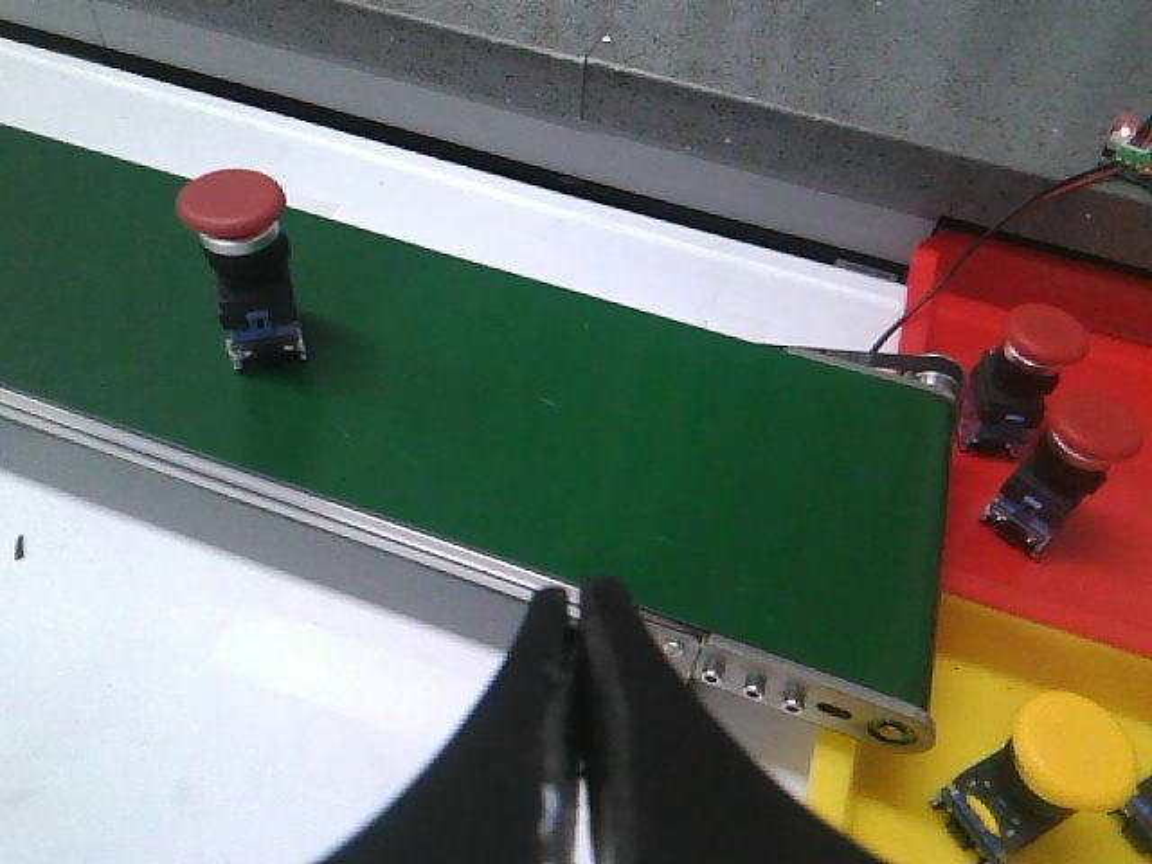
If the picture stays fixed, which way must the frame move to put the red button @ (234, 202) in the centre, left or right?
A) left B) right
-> A)
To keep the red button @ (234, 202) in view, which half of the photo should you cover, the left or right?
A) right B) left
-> A)
